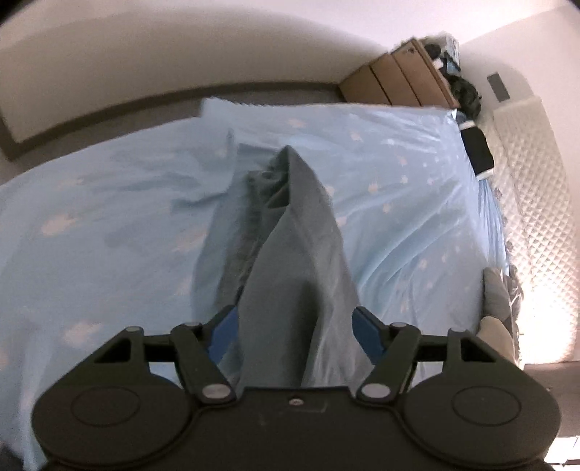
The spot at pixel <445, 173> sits 30.5 inches from the camera.
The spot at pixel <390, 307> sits 20.0 inches from the camera.
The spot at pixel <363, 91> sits 46.9 inches from the camera.
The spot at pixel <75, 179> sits 9.3 inches from the camera.
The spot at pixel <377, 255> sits 19.6 inches from the camera.
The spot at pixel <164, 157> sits 12.0 inches from the camera.
